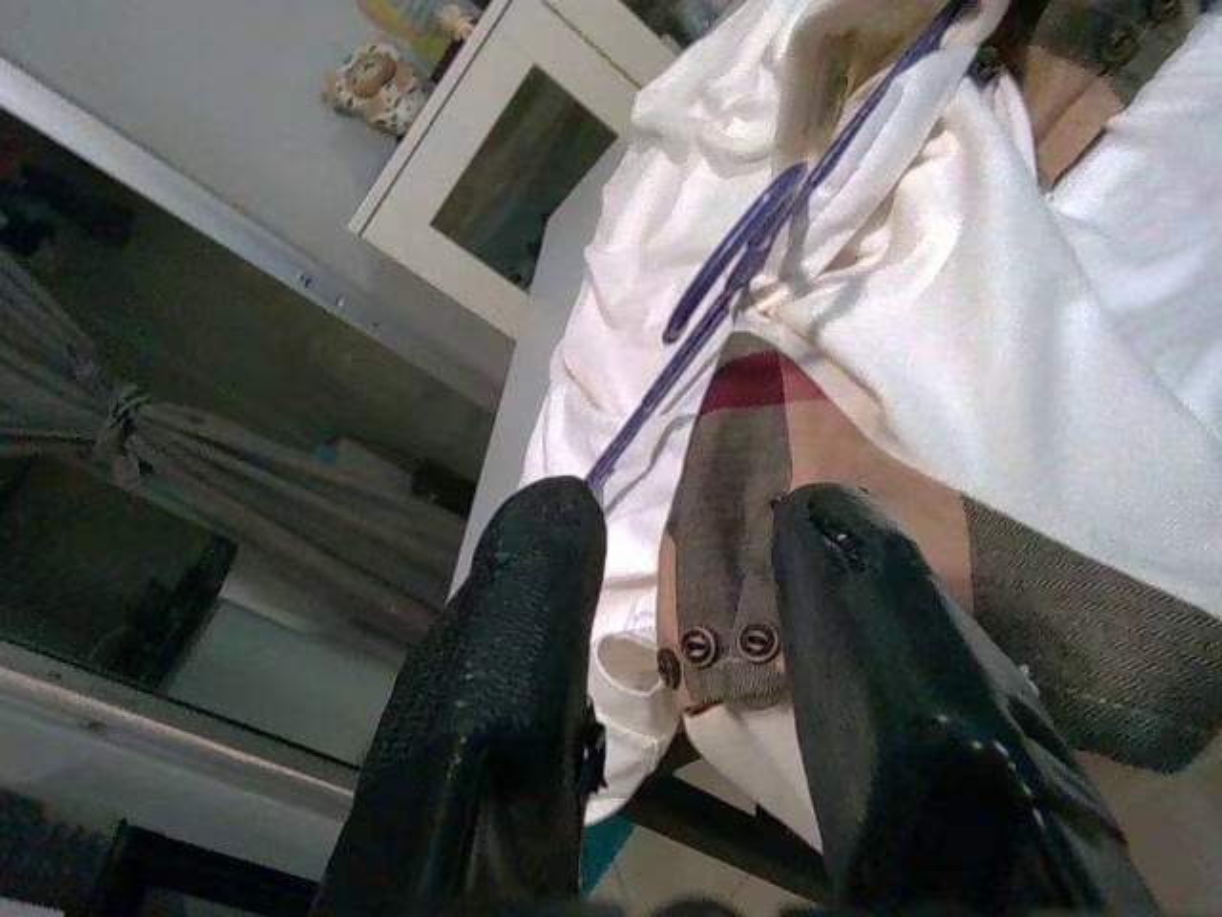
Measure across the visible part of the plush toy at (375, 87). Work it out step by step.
True size ≈ 10.9 cm
Edges: (362, 115), (394, 51)
Size in pixels = sqrt((394 - 362)^2 + (115 - 51)^2) = 72 px
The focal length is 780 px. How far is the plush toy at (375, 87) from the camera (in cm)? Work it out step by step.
Distance from the camera = focal length * true size / size in pixels = 780 * 10.9 / 72 = 118.1 cm
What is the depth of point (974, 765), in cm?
6.0
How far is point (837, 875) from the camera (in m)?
0.07
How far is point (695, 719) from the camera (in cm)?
20.8
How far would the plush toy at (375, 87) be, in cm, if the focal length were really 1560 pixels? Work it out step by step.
Distance from the camera = focal length * true size / size in pixels = 1560 * 10.9 / 72 = 236.2 cm
